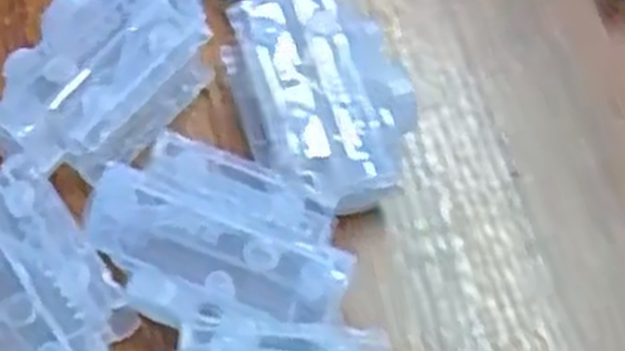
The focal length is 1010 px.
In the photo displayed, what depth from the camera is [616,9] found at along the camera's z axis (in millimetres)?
328

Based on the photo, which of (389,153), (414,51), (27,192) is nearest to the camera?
(27,192)

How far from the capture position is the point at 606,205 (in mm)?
300

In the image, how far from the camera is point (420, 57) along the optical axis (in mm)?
311

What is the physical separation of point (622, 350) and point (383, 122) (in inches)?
3.44

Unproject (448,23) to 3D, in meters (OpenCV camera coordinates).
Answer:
(0.042, -0.047, 0.318)

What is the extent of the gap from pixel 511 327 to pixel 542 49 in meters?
0.090

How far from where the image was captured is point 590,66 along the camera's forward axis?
1.045 ft

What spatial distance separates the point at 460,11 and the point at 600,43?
0.143ft

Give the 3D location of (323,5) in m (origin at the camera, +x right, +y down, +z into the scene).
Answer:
(0.003, -0.049, 0.290)

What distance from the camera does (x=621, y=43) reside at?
1.062ft

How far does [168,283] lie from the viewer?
256 millimetres

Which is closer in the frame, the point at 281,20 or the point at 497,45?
the point at 281,20

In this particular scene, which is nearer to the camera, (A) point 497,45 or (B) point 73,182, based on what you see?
(B) point 73,182

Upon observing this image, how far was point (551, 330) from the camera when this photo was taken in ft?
0.929

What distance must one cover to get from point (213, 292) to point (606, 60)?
0.146 m

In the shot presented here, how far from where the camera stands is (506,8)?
32.3 cm

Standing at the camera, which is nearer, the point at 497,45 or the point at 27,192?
the point at 27,192

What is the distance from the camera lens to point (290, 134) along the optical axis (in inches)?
10.60

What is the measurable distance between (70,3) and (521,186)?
142 millimetres

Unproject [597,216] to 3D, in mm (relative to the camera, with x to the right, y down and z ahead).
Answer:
(80, 11, 298)

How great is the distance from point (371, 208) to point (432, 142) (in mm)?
30

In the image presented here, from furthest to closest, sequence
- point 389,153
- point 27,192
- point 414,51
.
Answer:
point 414,51
point 389,153
point 27,192
